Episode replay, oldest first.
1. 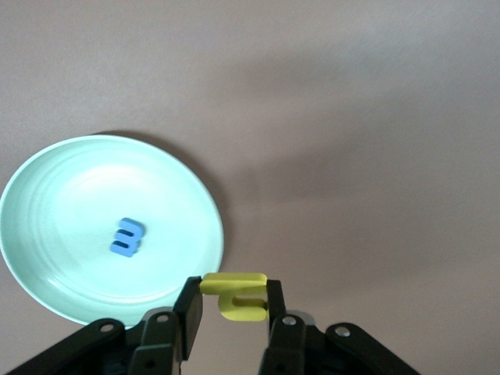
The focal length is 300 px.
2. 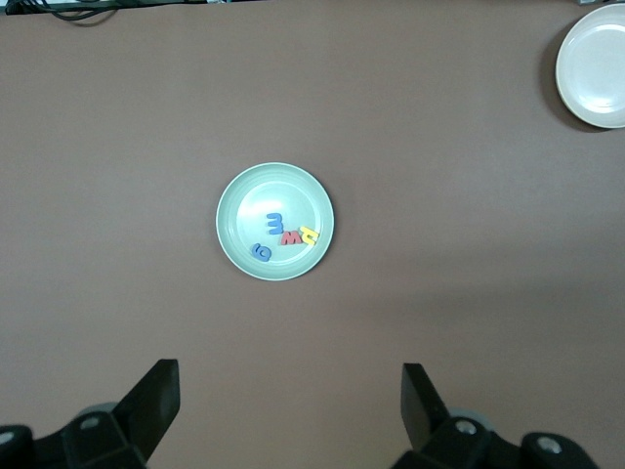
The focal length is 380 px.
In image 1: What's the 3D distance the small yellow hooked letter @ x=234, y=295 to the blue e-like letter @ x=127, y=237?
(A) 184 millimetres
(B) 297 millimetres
A
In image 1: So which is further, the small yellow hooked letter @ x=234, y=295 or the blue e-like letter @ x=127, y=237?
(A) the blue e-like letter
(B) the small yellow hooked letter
A
